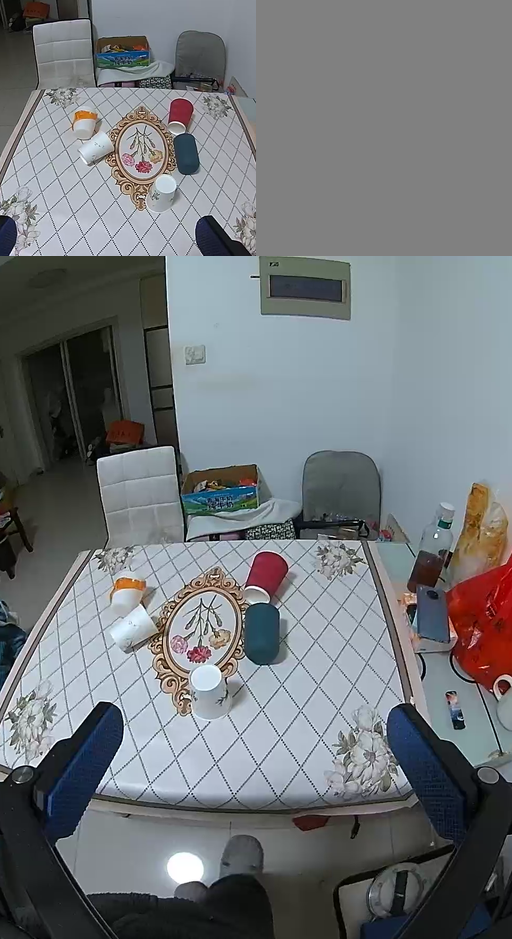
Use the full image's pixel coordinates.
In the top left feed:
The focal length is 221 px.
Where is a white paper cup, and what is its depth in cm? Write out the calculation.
Position in the image: (161, 193)
Opposite edges: (149, 189), (173, 198)
Size in pixels = sqrt((173 - 149)**2 + (198 - 189)**2) = 26 px
Actual size ~ 6.2 cm
Distance from the camera = focal length * actual size / size in pixels = 221 * 6.2 / 26 = 52.7 cm
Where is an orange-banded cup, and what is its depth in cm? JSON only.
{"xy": [84, 123], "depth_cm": 68.1}
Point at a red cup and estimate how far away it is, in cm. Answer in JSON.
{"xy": [179, 116], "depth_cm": 69.4}
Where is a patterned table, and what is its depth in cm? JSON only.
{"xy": [67, 195], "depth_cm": 58.8}
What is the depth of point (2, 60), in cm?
279.7
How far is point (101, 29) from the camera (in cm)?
140.0
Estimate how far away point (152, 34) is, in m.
1.385
